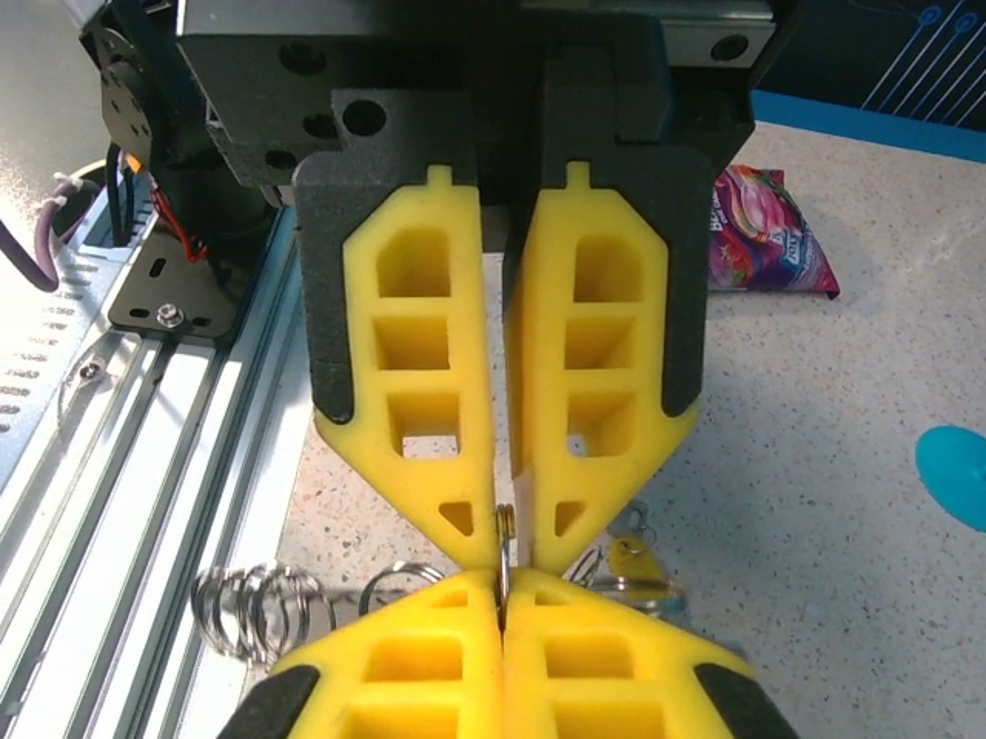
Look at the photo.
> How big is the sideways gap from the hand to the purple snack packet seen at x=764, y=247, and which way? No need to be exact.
Close to 19 cm right.
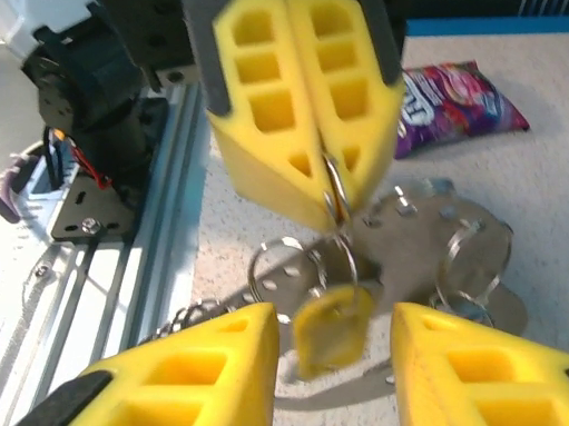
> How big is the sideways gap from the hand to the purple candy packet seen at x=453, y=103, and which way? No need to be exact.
Close to 14 cm right.
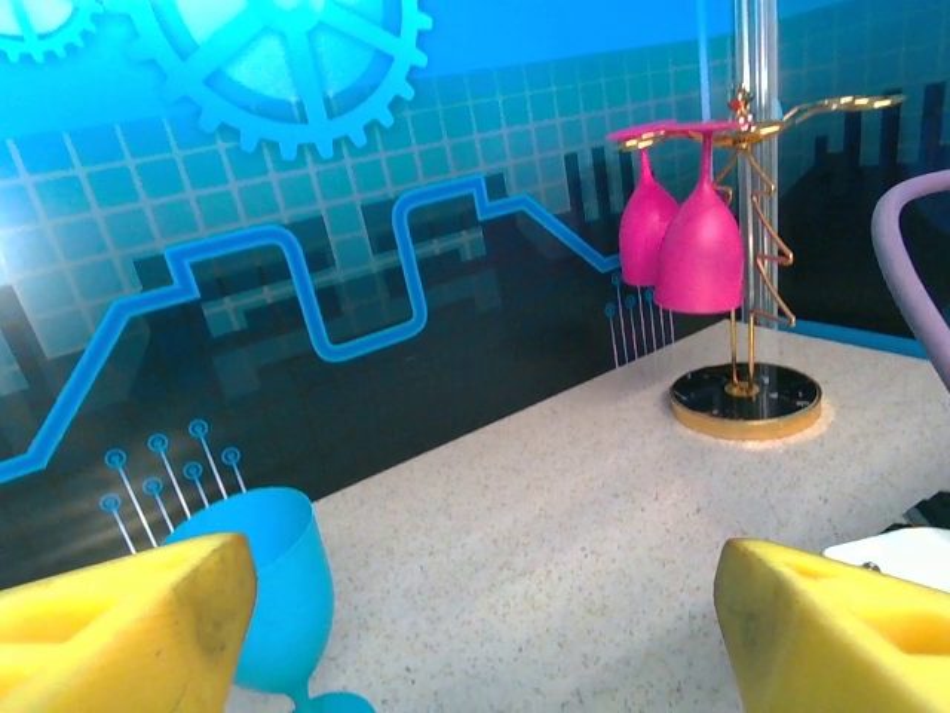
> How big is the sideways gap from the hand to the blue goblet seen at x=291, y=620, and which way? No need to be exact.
Close to 10 cm left.
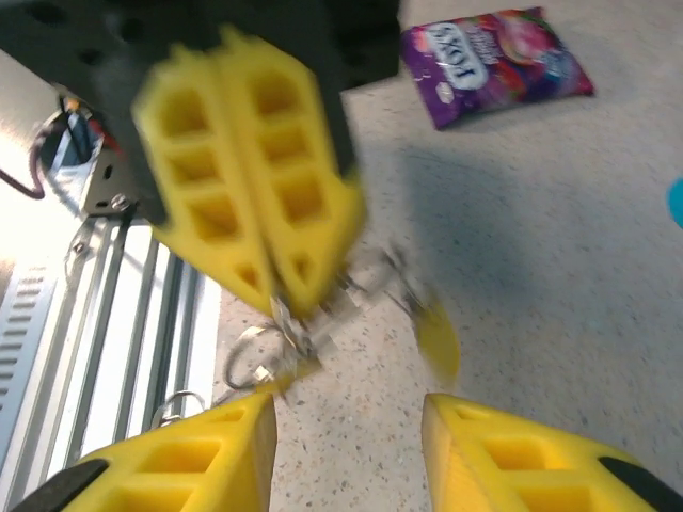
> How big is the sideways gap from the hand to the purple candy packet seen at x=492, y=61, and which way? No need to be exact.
Close to 14 cm right.
